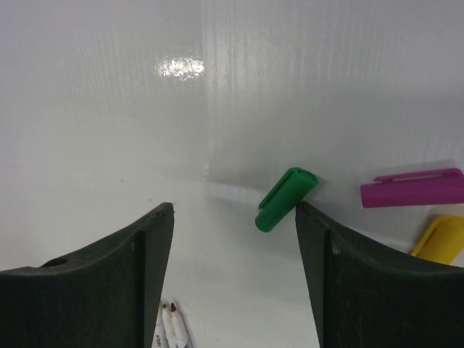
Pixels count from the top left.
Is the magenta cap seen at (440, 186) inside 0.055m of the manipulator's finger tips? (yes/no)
No

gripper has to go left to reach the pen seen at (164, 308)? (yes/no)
Yes

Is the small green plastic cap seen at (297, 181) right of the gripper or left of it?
Going by the photo, right.

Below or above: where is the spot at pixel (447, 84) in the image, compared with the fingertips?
The spot at pixel (447, 84) appears above the fingertips in the image.

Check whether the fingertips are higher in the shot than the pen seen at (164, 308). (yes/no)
Yes.

